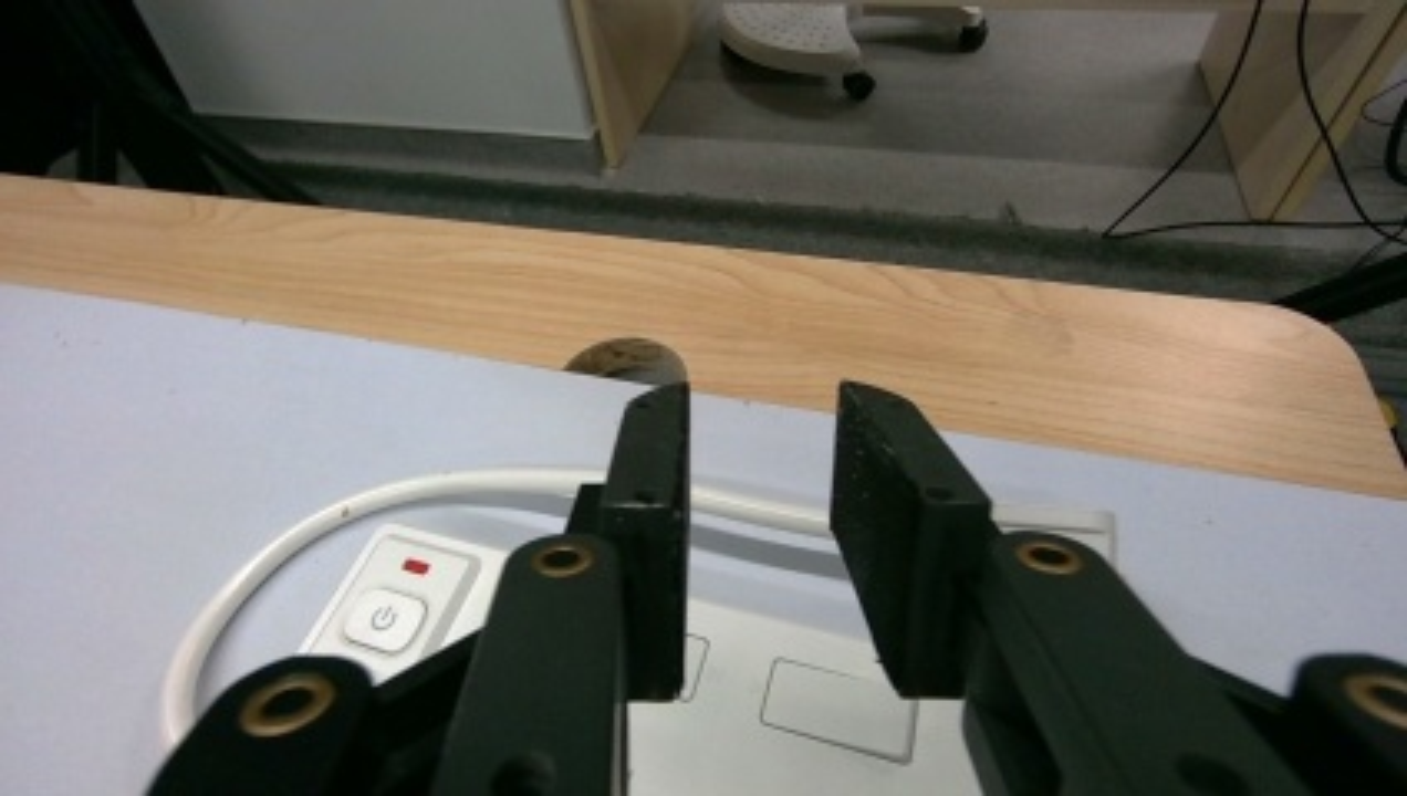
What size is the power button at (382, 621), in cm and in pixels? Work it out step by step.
Actual size: about 1.3 cm
Endpoints: (374, 648), (393, 592)
Size in pixels = sqrt((393 - 374)^2 + (648 - 592)^2) = 59 px
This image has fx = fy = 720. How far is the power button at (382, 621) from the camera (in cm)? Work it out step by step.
Depth = focal length * actual size / size in pixels = 720 * 1.3 / 59 = 15.9 cm
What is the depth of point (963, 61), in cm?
167.1
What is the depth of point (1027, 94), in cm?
155.7
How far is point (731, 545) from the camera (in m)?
0.199
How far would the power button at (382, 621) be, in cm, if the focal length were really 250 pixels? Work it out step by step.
Depth = focal length * actual size / size in pixels = 250 * 1.3 / 59 = 5.5 cm
